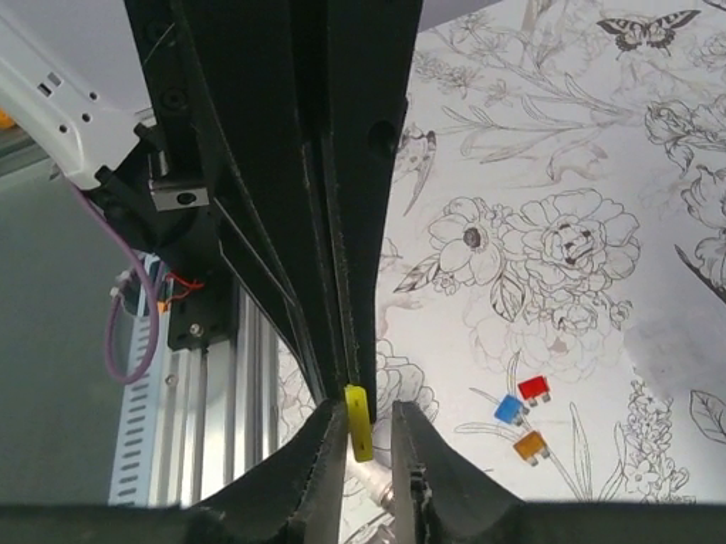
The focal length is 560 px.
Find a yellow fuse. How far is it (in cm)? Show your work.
Position in the image: (354, 394)
Edge pixels: (354, 386), (364, 460)
Size in the image = sqrt((364 - 354)^2 + (460 - 386)^2) = 75 px
Actual size ≈ 2.0 cm
Distance = focal length * actual size / size in the image = 560 * 2.0 / 75 = 14.9 cm
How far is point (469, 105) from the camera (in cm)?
56.8
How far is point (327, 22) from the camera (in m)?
0.117
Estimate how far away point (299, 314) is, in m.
0.153
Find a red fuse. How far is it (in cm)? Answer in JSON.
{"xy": [532, 389], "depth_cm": 40.1}
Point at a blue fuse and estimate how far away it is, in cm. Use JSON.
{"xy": [512, 411], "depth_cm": 39.8}
